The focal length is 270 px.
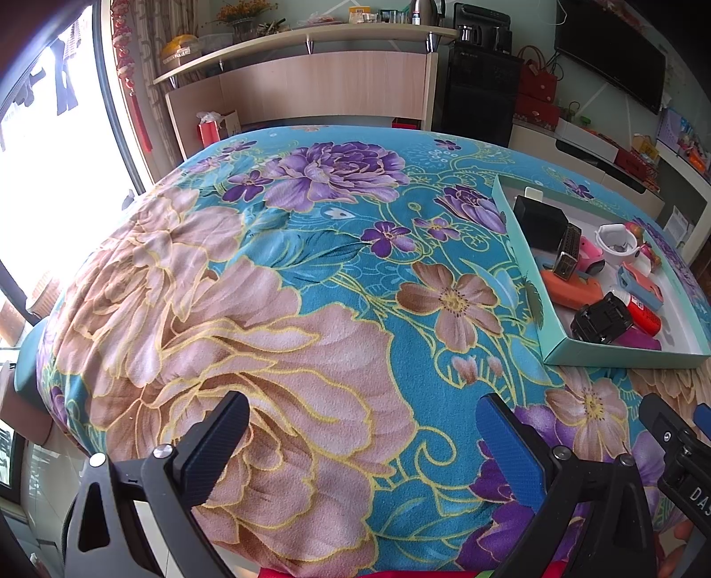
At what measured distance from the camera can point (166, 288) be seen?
196 millimetres

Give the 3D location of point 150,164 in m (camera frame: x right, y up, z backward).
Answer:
(-1.110, 0.790, -0.957)

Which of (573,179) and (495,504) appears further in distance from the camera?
(573,179)

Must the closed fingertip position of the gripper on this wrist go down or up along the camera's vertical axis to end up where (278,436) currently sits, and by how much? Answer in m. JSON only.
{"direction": "down", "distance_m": 0.031}

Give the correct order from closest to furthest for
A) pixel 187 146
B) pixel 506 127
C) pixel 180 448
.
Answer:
pixel 180 448
pixel 506 127
pixel 187 146

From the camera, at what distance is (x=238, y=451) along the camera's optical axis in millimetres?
126

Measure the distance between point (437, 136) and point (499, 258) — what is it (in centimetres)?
30.9

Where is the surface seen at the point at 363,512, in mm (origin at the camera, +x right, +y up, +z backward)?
(1, -98, -108)

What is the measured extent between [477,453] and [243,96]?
6.088 ft

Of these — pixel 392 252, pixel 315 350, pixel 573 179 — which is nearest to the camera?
pixel 315 350

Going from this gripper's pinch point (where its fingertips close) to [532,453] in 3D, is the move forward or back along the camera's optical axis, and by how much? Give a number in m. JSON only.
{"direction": "back", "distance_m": 0.066}

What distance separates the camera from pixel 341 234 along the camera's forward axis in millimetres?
227

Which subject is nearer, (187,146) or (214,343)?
(214,343)

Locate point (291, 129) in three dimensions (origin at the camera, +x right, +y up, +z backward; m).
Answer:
(-0.137, 0.363, -0.436)

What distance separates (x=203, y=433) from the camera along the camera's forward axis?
73 millimetres

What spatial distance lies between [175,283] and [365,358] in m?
0.178

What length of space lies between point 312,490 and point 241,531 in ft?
0.160

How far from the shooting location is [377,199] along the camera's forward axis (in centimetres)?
26.4

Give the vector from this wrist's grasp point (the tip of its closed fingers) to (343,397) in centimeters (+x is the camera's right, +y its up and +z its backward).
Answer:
(-0.9, -1.1, -1.4)

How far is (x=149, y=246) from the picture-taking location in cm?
22.4

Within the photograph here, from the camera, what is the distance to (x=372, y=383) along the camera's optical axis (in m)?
0.150

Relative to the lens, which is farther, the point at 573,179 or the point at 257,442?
the point at 573,179

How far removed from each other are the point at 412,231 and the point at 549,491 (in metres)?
0.217

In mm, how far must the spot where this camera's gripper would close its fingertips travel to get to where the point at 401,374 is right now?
33

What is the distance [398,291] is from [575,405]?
15.0 cm

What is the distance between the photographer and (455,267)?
0.205 meters

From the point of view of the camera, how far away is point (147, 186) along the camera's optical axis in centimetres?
105.0
